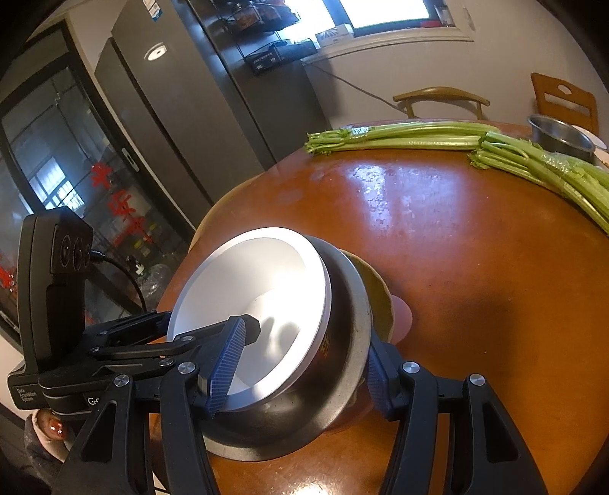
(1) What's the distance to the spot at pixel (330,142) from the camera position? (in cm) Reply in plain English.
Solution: The depth is 45.7 centimeters.
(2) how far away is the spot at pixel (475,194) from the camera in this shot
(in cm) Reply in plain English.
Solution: Estimated at 24.2 centimeters.
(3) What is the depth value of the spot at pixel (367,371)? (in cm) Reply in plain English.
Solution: 9.0 centimeters from the camera.
